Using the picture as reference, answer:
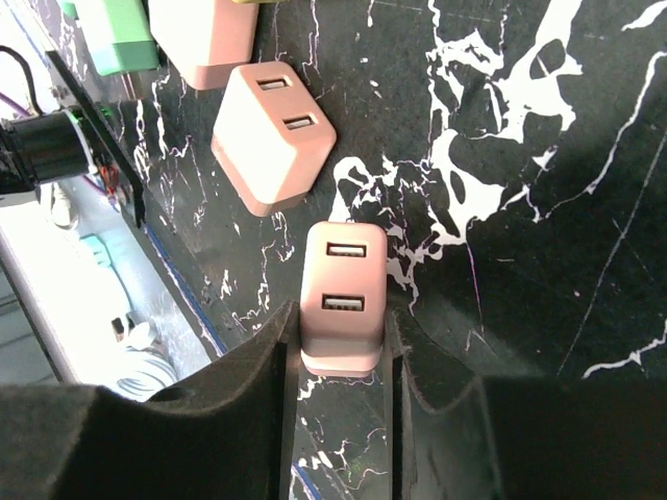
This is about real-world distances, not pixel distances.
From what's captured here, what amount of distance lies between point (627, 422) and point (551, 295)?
99 millimetres

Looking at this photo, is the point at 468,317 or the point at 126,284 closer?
the point at 468,317

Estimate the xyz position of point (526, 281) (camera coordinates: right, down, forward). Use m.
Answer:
(0.055, 0.009, 0.125)

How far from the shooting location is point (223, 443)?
0.213 feet

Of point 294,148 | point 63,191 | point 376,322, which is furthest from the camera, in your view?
point 63,191

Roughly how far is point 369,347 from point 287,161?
6.9 cm

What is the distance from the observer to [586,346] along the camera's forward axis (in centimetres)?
11.7

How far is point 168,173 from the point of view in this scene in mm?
339

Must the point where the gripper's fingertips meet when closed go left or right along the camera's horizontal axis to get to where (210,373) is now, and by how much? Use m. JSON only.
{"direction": "left", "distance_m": 0.027}

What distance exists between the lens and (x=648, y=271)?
0.097 m

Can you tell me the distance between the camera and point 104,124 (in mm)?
439

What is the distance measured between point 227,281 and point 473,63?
0.829 ft

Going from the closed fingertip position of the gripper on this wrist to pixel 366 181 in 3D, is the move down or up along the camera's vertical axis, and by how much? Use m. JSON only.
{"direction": "up", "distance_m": 0.044}

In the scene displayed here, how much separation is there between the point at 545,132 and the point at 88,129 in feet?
1.489

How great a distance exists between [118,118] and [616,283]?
391mm

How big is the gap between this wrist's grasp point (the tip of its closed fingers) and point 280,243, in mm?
96

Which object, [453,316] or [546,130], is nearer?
[546,130]

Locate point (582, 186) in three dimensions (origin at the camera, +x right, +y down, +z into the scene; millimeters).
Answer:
(59, -15, 102)

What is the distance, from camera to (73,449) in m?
0.039

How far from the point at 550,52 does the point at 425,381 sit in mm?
77

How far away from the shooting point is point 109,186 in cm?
47.9

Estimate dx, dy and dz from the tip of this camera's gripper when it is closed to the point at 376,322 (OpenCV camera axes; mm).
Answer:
(9, 2, -16)

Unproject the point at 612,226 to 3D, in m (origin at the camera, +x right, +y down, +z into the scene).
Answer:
(0.065, -0.005, 0.100)

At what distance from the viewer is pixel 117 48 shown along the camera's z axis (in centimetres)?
25.2

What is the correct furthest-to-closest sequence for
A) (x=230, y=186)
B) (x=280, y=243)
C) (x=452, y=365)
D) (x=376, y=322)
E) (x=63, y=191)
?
(x=63, y=191) → (x=230, y=186) → (x=280, y=243) → (x=376, y=322) → (x=452, y=365)

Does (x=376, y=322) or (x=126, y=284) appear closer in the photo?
(x=376, y=322)

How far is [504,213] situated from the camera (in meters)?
0.122
